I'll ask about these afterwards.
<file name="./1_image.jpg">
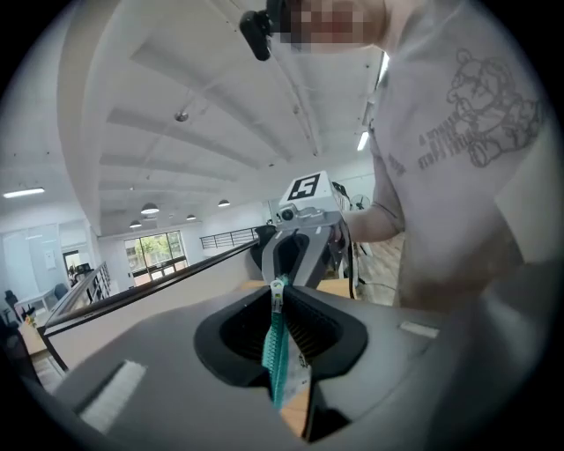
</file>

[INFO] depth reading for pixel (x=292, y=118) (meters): 2.98
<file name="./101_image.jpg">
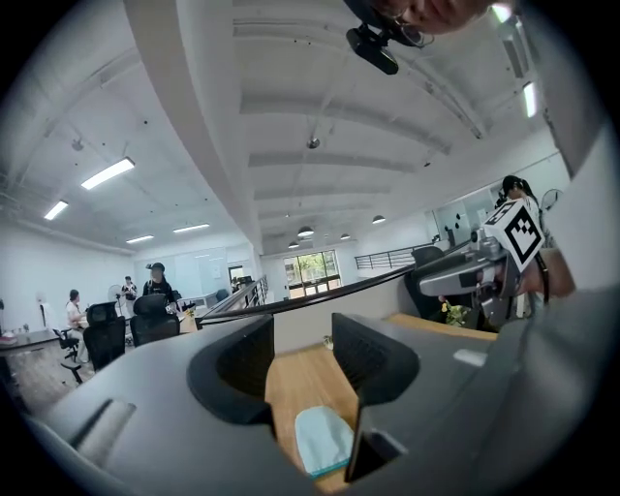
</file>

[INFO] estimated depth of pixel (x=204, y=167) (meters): 1.02
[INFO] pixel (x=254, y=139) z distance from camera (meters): 2.45
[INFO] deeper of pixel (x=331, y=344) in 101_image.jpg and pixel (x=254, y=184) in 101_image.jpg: pixel (x=254, y=184) in 101_image.jpg
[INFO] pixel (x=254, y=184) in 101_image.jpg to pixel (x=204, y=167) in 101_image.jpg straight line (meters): 3.15
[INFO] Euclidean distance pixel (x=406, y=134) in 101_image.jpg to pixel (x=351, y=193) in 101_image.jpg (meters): 2.86
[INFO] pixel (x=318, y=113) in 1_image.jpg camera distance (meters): 2.72
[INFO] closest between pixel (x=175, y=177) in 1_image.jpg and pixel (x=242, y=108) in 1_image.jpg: pixel (x=242, y=108) in 1_image.jpg
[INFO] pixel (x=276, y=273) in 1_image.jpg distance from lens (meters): 0.15
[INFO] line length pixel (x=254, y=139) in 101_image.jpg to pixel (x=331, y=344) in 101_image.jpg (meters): 3.41
